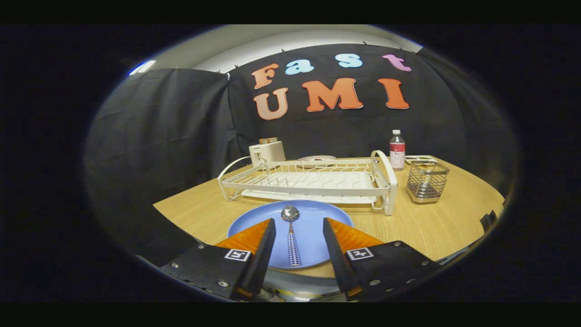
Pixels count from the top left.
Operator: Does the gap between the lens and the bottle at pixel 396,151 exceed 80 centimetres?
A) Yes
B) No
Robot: B) No
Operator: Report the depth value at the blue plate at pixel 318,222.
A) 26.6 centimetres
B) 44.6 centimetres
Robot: A) 26.6 centimetres
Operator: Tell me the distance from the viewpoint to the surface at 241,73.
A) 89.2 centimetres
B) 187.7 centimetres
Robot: A) 89.2 centimetres
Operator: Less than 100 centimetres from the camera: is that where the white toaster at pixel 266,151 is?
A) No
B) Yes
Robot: B) Yes
